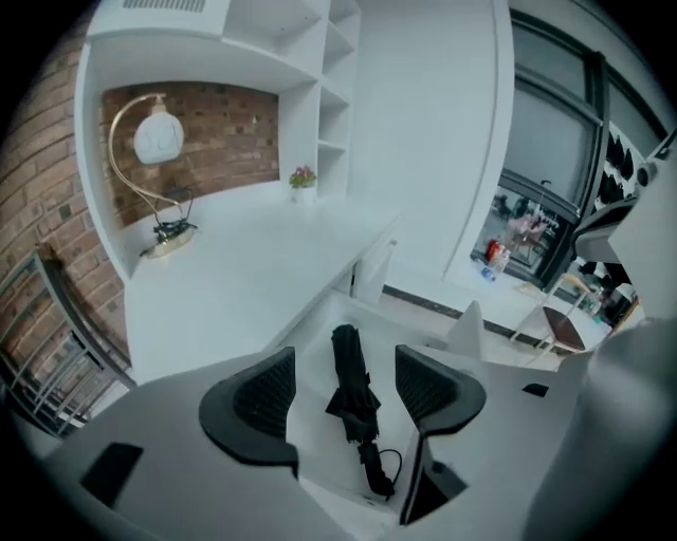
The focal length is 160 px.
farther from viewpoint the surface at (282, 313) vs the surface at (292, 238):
surface at (292, 238)
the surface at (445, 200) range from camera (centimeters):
74.4
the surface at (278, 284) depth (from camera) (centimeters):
22.9
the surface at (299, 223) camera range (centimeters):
43.5
